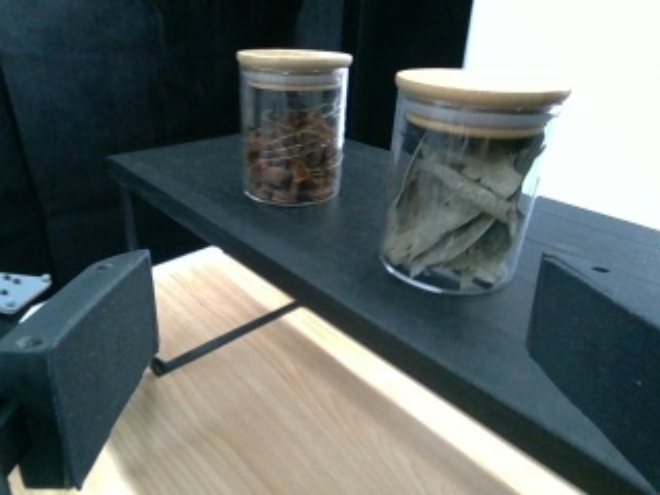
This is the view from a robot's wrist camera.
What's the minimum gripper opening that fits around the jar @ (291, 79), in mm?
61 mm

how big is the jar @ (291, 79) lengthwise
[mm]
87 mm

